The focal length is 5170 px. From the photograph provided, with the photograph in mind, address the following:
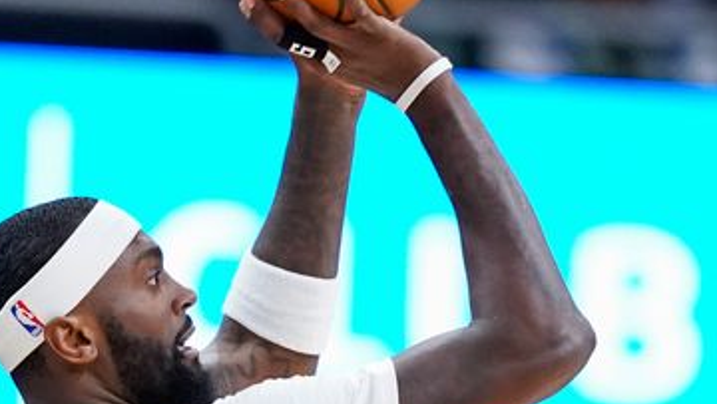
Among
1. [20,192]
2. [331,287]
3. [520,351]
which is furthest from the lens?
[20,192]

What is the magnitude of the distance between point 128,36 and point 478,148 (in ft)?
32.5

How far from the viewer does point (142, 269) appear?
328 inches

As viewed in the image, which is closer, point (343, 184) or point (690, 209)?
point (343, 184)

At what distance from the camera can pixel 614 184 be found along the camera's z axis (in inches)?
703

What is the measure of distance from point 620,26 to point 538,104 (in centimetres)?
90

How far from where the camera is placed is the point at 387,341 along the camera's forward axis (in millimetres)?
17625

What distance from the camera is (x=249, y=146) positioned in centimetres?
1737

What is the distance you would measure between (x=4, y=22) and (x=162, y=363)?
9.36 m

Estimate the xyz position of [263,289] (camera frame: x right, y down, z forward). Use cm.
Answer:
(-17, 15, 909)

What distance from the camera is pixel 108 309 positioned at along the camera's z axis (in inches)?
324

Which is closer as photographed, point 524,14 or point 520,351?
point 520,351

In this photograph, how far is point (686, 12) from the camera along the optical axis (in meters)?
18.6

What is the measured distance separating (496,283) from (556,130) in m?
10.1

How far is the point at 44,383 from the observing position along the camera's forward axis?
8277 millimetres

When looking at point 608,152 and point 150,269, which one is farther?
point 608,152

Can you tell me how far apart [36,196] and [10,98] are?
34cm

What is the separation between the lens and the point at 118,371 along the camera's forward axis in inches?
326

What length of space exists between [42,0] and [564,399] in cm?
226

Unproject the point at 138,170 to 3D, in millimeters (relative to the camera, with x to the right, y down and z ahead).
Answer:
(-738, -107, 17323)

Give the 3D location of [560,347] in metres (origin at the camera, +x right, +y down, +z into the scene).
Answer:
(0.30, 0.21, 7.55)

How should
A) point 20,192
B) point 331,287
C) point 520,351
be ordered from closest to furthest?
point 520,351 → point 331,287 → point 20,192

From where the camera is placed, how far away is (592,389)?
703 inches
